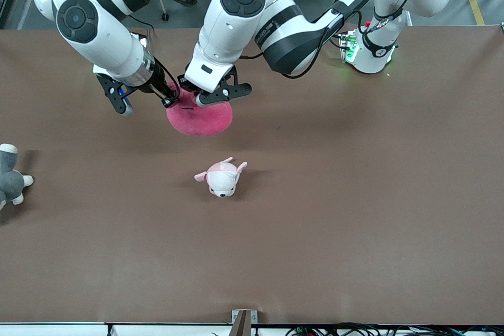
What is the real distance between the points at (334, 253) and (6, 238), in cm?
112.7
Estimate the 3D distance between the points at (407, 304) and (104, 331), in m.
0.954
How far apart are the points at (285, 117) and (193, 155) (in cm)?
39.1
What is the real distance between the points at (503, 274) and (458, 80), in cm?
76.0
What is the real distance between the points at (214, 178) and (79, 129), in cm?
63.0
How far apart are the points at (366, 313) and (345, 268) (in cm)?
14.3
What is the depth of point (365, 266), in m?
1.011
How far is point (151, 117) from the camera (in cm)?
122.3
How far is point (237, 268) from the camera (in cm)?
101.7
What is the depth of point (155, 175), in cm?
114.1
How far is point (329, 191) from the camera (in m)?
1.100
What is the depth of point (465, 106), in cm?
121.8
